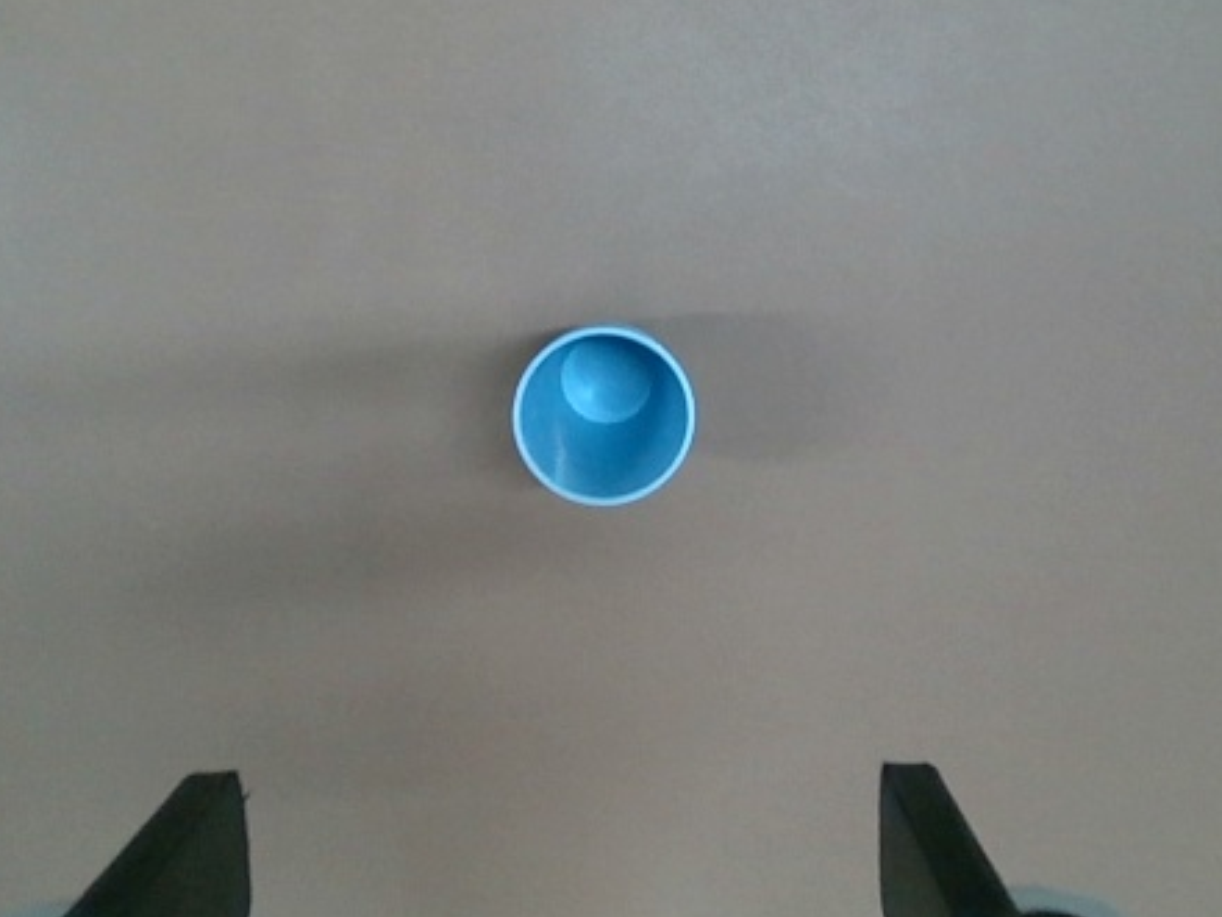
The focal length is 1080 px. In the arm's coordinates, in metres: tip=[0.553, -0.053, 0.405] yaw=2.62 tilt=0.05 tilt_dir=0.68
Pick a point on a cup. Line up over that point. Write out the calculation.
Cup: at (606, 401)
Where the gripper would land: (620, 384)
Offset right in the image ≈ -0.008 m
Offset up in the image ≈ -0.009 m
Image right, in the arm's axes = (cos(yaw), sin(yaw)) = (cos(2.62), sin(2.62)) = (-0.867, 0.498)
Image up, in the arm's axes = (-sin(yaw), cos(yaw)) = (-0.498, -0.867)
Move = offset right × image right + offset up × image up = -0.008 × (-0.867, 0.498) + (-0.009) × (-0.498, -0.867) = (0.011, 0.004) m
New position = tip + move = (0.553, -0.053) + (0.011, 0.004) = (0.564, -0.049) m
Length of the move = √(0.011² + 0.004²) = 0.012 m
Lined up before the move (within 0.02 m)? 0.012 < 0.02, so yes
